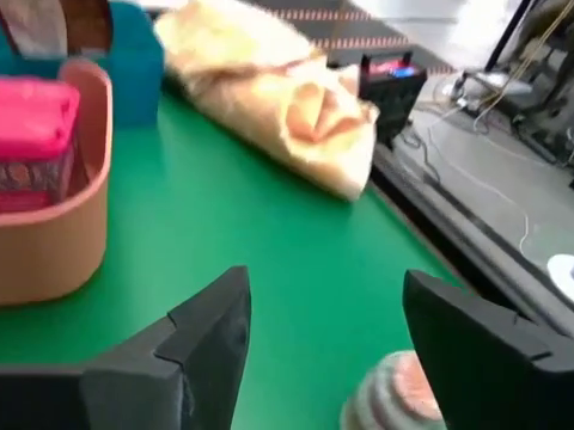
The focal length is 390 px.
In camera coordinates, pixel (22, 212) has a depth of 198 mm.
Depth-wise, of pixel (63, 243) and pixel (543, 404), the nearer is pixel (543, 404).
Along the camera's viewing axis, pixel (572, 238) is 1837 mm out.
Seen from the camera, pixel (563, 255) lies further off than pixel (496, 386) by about 1664 mm.
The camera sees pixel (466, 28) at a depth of 3953 mm.
